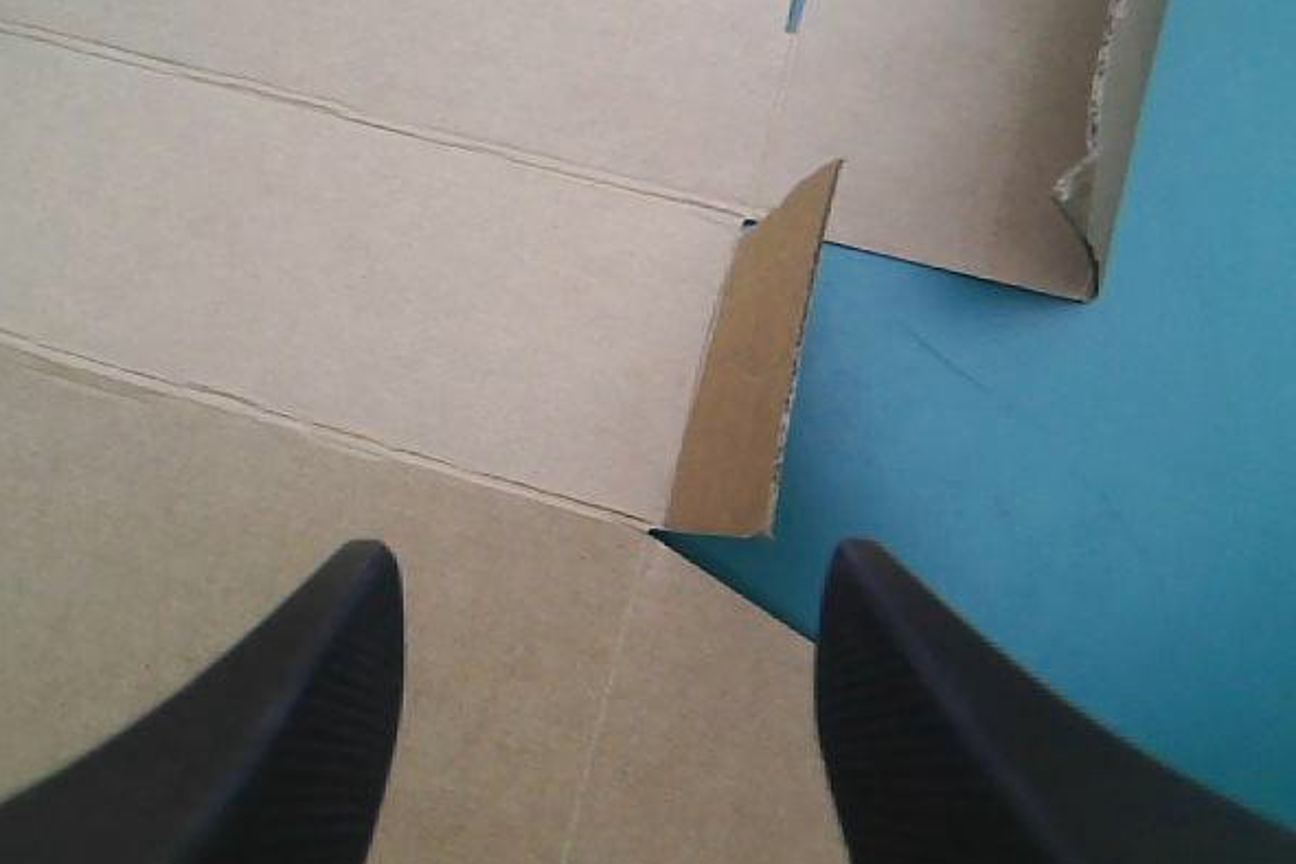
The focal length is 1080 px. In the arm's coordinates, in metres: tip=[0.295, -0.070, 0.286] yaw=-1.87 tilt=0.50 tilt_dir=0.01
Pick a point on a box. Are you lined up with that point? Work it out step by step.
Box: at (334, 253)
Going straight down, the gripper lands at: (695, 527)
Gap right in the picture ≈ -0.120 m
Gap up in the picture ≈ 0.081 m
Picture right, in the arm's axes = (cos(yaw), sin(yaw)) = (cos(-1.87), sin(-1.87)) = (-0.295, -0.956)
Picture up, in the arm's axes = (-sin(yaw), cos(yaw)) = (0.956, -0.295)
Move = gap right × picture right + gap up × picture up = -0.120 × (-0.295, -0.956) + 0.081 × (0.956, -0.295) = (0.113, 0.091) m
New position = tip + move = (0.295, -0.070) + (0.113, 0.091) = (0.408, 0.021) m
Length of the move = √(0.113² + 0.091²) = 0.145 m
Lined up (within 0.02 m)? 0.145 ≥ 0.02, so no
